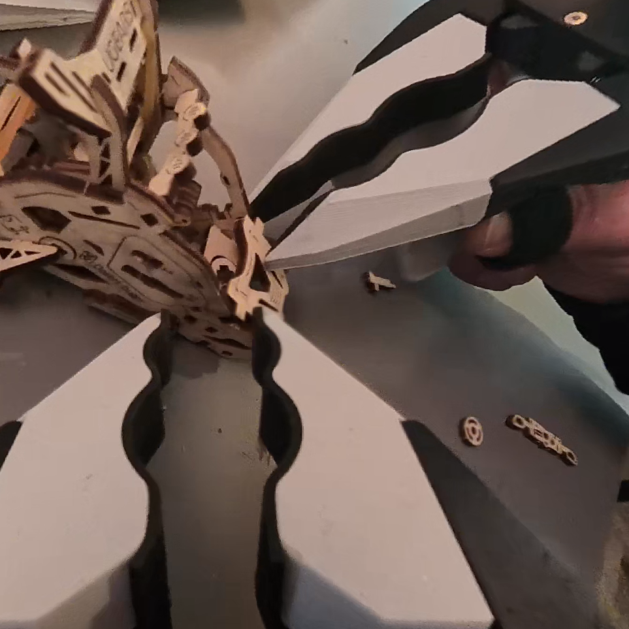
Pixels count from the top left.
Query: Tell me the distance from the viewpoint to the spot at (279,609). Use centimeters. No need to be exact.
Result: approximately 7 cm
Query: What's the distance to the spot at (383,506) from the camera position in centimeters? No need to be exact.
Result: approximately 8 cm
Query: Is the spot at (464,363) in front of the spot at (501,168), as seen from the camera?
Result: no
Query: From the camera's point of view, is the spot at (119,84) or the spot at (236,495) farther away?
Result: the spot at (236,495)
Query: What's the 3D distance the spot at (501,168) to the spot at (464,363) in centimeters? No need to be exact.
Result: approximately 13 cm
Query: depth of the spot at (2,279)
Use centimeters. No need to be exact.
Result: approximately 12 cm
